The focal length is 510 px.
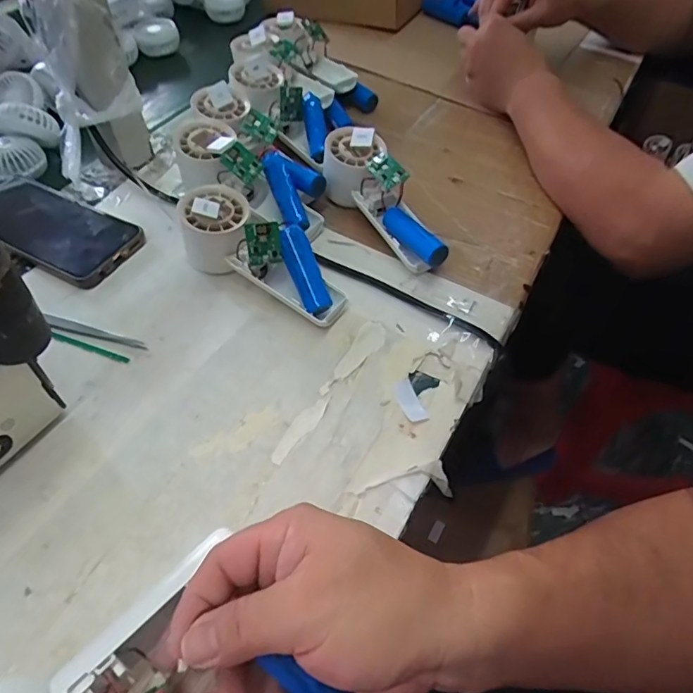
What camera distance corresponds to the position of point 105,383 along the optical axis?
0.38 metres

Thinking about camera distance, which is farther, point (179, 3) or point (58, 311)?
point (179, 3)

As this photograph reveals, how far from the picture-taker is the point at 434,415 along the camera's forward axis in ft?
1.21

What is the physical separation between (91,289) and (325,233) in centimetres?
20.9

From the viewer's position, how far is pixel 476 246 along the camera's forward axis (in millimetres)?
474

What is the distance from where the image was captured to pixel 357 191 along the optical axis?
474mm

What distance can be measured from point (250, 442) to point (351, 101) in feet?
1.45

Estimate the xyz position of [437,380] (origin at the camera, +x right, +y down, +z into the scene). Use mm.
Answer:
(69, 26, 387)

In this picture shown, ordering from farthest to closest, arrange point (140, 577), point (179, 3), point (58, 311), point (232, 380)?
1. point (179, 3)
2. point (58, 311)
3. point (232, 380)
4. point (140, 577)

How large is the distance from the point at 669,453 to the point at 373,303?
104.6 cm

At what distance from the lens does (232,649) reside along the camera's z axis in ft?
0.72

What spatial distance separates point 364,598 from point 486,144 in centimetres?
52.2

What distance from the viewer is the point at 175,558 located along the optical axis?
0.30 metres

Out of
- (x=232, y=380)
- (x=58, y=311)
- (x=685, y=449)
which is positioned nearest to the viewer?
(x=232, y=380)

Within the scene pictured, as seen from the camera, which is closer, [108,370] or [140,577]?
[140,577]

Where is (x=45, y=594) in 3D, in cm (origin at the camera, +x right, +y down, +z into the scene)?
(-17.2, 14.2, 29.2)

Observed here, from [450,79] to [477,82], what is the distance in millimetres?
64

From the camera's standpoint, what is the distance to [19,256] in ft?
1.44

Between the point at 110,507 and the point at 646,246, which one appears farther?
the point at 646,246

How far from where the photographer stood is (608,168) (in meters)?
0.44

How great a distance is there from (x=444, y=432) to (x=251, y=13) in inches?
30.38

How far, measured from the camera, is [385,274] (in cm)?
44.8

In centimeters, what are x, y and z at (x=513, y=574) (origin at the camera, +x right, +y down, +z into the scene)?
(7.9, 10.7, 23.9)
